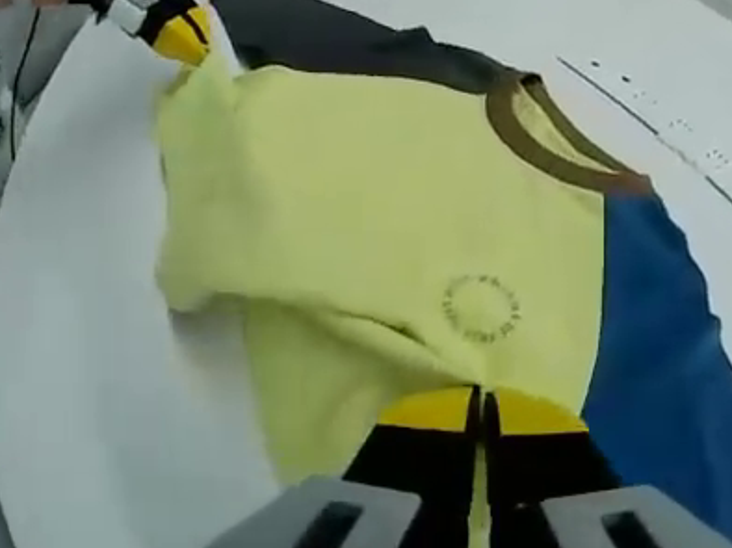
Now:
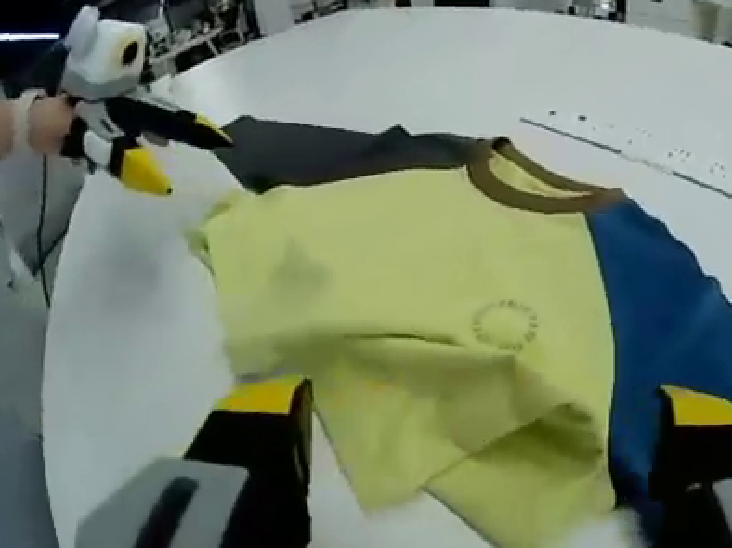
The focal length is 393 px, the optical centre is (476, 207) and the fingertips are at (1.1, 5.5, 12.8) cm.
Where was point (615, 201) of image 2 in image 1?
[641, 192]
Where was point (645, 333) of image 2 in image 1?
[630, 358]
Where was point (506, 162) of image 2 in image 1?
[532, 105]
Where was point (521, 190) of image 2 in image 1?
[541, 144]
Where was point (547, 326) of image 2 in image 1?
[527, 320]
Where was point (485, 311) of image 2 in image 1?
[463, 282]
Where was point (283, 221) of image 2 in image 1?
[263, 111]
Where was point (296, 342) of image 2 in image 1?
[232, 282]
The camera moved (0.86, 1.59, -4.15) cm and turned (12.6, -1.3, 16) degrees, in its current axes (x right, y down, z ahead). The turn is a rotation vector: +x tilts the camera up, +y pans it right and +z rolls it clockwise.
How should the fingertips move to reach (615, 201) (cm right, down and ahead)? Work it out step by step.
Same point in image 1: (641, 192)
Lens distortion: small
With the camera's turn undone = (641, 192) rotated by (-12.6, 1.3, -16) degrees = (653, 231)
Shift in x = 653 - 615 = 38 px
Pixels from centre = 653 - 476 = 177 px
Depth = (focal length * move right - pixels from centre * move ahead) / shift = (393 * 0.86 - 177 * (-4.15)) / 38 = (337.98 - (-734.55)) / 38 = 1072.53 / 38 = 28.2 cm
Right of the camera ~ 10.4 cm
Down from the camera ~ -0.4 cm
From the fingertips = (right, down, depth) - fingertips = (10.4, -0.4, 28.2) - (1.1, 5.5, 12.8) = (9.3, -5.9, 15.4) cm
Between the fingers? no
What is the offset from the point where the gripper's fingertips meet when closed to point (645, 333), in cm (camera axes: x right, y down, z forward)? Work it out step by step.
Same point in image 1: (630, 358)
Lens distortion: significant, but it mostly cancels in the depth
With the camera's turn undone = (630, 358) rotated by (-12.6, 1.3, -16) degrees = (710, 411)
Shift in y = 411 - 333 = 78 px
Pixels from centre = 411 - 207 = 204 px
Depth = (focal length * move down - pixels from centre * move ahead) / shift = (393 * 1.59 - 204 * (-4.15)) / 78 = (624.87 - (-846.6)) / 78 = 1471.47 / 78 = 18.9 cm
Right of the camera ~ 9.0 cm
Down from the camera ~ 6.7 cm
From the fingertips = (right, down, depth) - fingertips = (9.0, 6.7, 18.9) - (1.1, 5.5, 12.8) = (7.9, 1.2, 6.1) cm
Between the fingers? no
